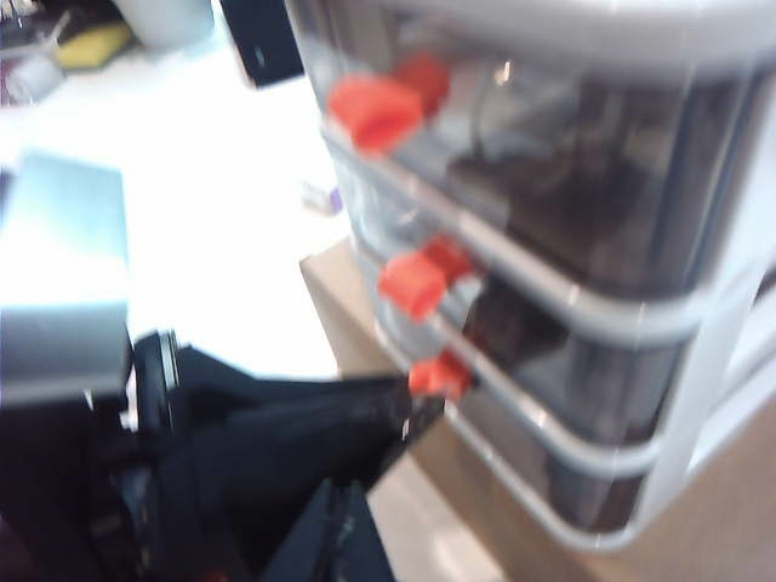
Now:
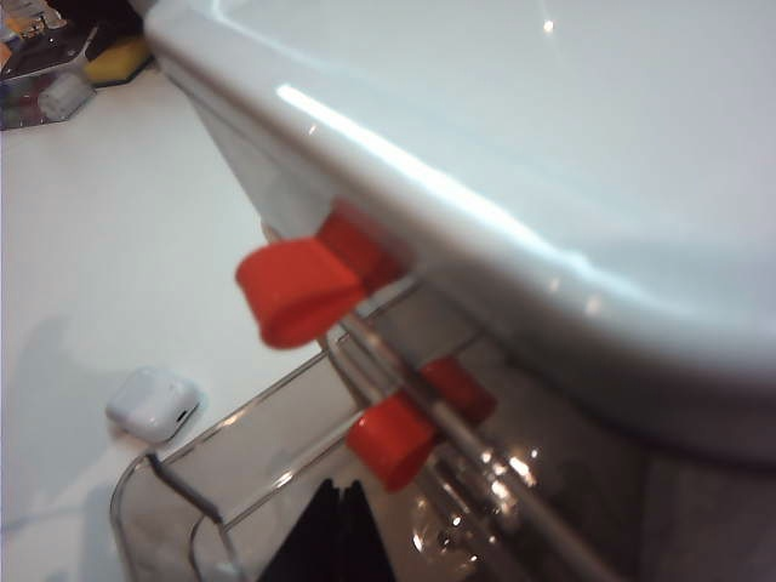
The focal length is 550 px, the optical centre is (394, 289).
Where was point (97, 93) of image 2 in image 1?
[67, 79]
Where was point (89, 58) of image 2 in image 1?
[59, 44]
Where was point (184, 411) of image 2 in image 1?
hidden
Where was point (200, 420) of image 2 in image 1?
hidden
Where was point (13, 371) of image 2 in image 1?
out of view
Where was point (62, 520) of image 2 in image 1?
hidden
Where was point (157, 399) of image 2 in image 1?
hidden
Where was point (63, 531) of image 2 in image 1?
hidden
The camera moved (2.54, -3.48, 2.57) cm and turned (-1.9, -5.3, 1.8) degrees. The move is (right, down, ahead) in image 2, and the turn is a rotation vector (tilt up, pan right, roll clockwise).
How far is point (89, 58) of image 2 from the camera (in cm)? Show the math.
Same point in image 1: (59, 44)
Lens distortion: small
With the camera's turn undone = (59, 44) rotated by (1.9, 5.3, -1.8) degrees = (114, 44)
Shift in x = 114 - 89 = 25 px
Pixels from centre = 114 - 394 = -280 px
Depth = (focal length × move right - pixels from centre × move ahead) / shift = (550 × 2.54 - (-280) × 2.57) / 25 = (1397 - (-719.6)) / 25 = 2116.6 / 25 = 84.7 cm
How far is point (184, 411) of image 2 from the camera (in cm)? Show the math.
Same point in image 1: hidden, so can't triangulate
Depth by eye ≈ 35.9 cm
